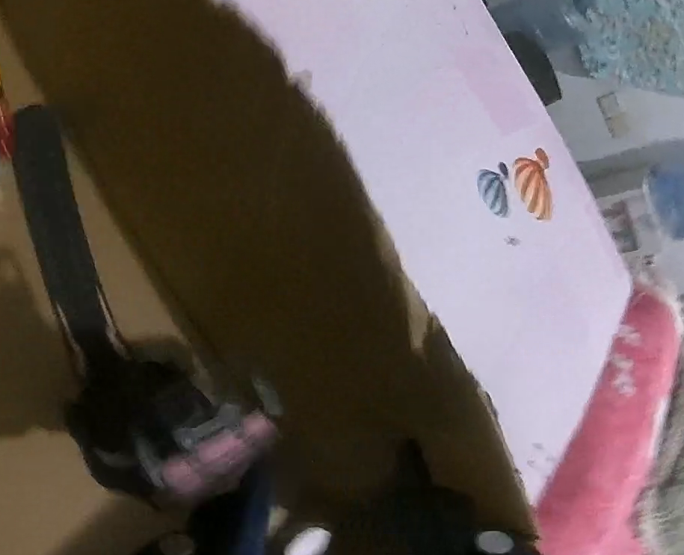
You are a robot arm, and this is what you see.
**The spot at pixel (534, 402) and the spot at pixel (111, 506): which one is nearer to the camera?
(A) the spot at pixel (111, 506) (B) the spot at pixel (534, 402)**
A

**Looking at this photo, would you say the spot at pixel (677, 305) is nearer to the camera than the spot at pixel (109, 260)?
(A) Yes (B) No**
B

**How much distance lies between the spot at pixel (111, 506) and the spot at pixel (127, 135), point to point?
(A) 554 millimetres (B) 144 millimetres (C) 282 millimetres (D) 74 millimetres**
B

